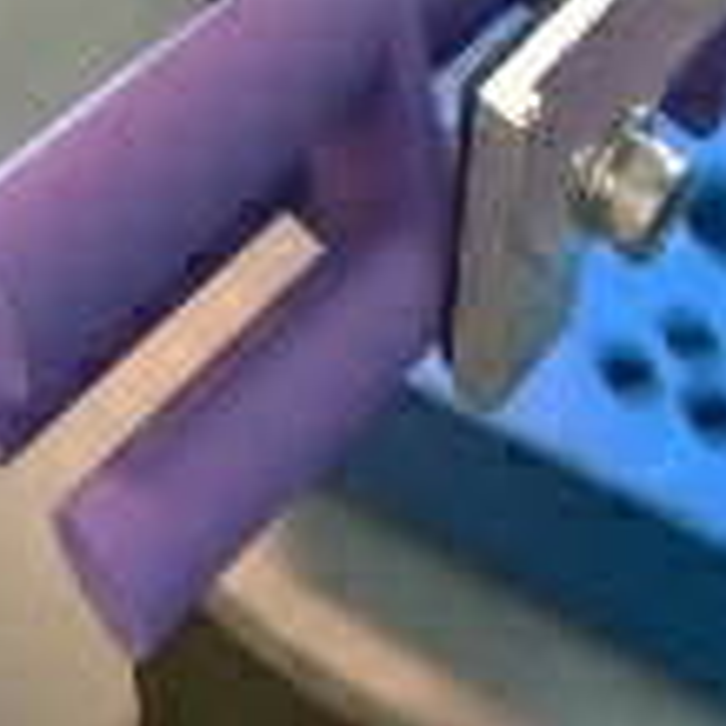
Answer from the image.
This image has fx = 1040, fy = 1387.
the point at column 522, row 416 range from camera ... 31.0 cm.
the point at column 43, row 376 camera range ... 10.5 cm.
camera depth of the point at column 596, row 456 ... 30.1 cm.
